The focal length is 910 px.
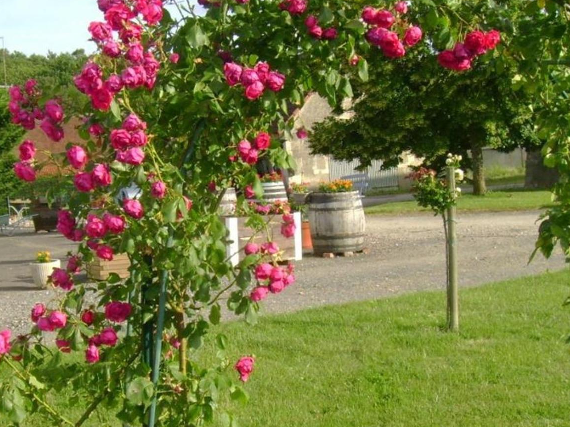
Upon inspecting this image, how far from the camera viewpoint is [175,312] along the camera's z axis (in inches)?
103

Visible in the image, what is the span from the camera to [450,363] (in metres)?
7.12

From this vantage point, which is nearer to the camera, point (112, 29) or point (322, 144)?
point (112, 29)

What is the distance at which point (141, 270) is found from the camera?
247 cm

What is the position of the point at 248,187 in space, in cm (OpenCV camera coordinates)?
(-11, -8, 266)

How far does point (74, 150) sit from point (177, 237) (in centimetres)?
34

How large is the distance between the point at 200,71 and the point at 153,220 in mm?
442

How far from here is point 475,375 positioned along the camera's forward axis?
266 inches

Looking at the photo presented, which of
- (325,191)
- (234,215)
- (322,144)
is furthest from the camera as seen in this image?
(322,144)

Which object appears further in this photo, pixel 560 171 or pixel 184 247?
pixel 560 171

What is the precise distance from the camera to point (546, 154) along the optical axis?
3.29m

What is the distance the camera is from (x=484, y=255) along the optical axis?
14.6m

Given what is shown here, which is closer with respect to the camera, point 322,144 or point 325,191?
point 325,191

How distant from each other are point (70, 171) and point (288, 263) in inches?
27.8

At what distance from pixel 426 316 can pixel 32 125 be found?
22.7 ft

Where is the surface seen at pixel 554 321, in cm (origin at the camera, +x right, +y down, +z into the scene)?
(250, 101, 850)

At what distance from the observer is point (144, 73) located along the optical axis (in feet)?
7.65

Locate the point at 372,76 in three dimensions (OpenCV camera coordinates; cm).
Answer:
(242, -378, 2554)

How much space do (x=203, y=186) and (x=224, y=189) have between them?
0.10 metres

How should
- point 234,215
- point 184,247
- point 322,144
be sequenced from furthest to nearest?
point 322,144 > point 234,215 > point 184,247

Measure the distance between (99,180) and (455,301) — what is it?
6425mm

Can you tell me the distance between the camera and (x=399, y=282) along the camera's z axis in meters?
11.9

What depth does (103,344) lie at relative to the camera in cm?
252
